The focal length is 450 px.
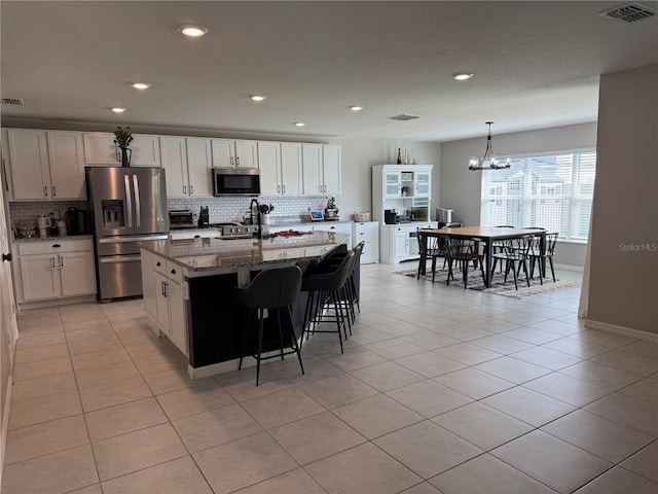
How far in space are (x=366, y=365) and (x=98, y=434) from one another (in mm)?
1939

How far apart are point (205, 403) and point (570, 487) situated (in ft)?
7.17

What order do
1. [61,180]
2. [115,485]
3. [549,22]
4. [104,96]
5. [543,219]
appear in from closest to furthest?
1. [115,485]
2. [549,22]
3. [104,96]
4. [61,180]
5. [543,219]

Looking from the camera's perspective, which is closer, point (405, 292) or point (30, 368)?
point (30, 368)

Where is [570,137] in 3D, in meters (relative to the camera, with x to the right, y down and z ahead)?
(4.10, -1.86, 7.66)

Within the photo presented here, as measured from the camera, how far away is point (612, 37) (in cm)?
318

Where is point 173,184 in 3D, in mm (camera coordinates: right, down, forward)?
(-2304, -920, 6676)

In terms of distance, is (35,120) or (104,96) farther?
(35,120)

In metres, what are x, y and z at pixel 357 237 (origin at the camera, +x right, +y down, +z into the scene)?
(0.54, -0.19, 8.62)

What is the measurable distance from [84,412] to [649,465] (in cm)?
332

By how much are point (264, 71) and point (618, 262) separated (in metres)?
3.70

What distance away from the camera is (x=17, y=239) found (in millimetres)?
5680

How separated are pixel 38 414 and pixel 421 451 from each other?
2.46 meters

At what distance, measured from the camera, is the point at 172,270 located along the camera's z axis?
146 inches

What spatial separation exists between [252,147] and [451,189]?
15.4ft

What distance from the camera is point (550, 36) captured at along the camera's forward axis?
3.13 meters

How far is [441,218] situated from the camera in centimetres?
970

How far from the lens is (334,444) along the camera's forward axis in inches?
99.7

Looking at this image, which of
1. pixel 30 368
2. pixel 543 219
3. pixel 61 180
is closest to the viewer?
pixel 30 368

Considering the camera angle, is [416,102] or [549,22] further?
[416,102]

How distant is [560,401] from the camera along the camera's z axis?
299 centimetres

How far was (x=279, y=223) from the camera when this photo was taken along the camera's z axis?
802 centimetres

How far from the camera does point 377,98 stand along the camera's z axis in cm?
502
